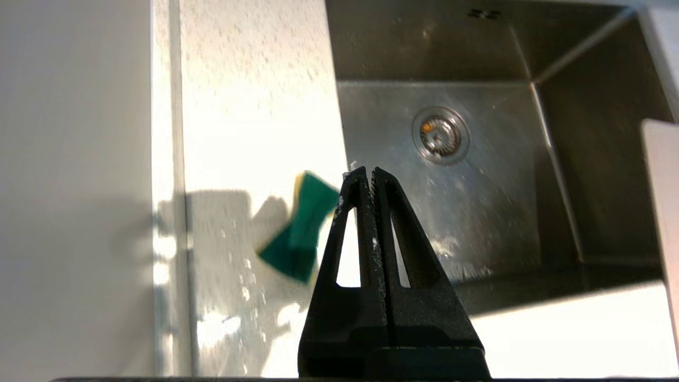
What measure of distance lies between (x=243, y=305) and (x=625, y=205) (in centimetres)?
61.5

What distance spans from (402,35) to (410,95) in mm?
133

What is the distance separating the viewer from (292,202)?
0.321m

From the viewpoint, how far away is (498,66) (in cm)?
63.2

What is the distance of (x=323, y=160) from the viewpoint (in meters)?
0.340

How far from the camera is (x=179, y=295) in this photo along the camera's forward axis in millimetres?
237

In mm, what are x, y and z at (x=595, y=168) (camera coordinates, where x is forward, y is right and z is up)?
(598, 451, 48)

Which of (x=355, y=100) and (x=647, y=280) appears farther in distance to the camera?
(x=355, y=100)

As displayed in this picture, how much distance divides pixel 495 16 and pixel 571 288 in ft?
1.309

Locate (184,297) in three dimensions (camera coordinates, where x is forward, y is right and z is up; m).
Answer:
(0.250, -0.112, -0.074)

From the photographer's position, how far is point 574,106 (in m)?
0.628

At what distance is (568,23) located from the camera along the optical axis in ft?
1.779

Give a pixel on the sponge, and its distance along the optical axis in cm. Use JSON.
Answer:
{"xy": [299, 233], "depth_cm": 30.0}

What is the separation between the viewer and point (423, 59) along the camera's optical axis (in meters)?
0.586

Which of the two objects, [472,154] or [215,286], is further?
[472,154]

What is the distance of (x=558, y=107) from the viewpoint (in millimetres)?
657

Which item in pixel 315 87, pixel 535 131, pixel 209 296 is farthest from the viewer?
pixel 535 131

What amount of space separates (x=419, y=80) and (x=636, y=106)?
0.343 m
